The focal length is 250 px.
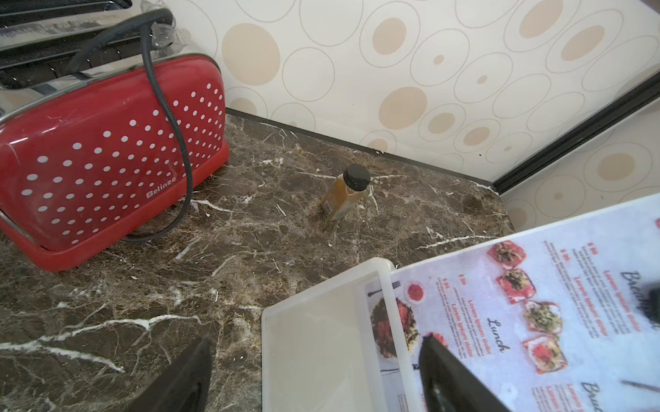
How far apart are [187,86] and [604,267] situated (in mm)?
356

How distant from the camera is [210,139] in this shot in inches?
14.06

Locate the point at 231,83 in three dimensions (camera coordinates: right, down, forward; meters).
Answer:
(-0.198, -0.230, 0.499)

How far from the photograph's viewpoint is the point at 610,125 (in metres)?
0.612

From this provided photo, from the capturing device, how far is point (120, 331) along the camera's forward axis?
27.7 centimetres

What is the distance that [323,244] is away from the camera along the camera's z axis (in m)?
0.444

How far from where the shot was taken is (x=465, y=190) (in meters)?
0.702

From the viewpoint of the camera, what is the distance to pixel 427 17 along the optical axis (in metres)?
0.441

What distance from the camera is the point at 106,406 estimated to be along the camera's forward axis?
245mm

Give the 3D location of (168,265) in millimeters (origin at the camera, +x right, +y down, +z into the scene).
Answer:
(-218, 75, 330)

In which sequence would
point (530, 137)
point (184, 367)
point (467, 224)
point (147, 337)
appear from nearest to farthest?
point (184, 367)
point (147, 337)
point (467, 224)
point (530, 137)

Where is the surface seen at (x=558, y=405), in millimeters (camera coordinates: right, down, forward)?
(118, 97, 139)

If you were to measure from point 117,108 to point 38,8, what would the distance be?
11.8cm

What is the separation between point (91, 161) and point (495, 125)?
2.500ft

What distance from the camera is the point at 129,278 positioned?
304 mm

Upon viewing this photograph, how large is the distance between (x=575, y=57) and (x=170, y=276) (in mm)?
791

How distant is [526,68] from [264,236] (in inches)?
23.25

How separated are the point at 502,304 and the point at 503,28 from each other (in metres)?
0.503

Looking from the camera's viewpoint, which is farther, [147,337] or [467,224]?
[467,224]

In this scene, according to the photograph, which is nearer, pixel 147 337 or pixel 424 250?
pixel 147 337

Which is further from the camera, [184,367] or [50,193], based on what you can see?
[50,193]

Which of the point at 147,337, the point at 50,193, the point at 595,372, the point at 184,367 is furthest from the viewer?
the point at 147,337

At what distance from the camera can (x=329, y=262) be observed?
16.98 inches
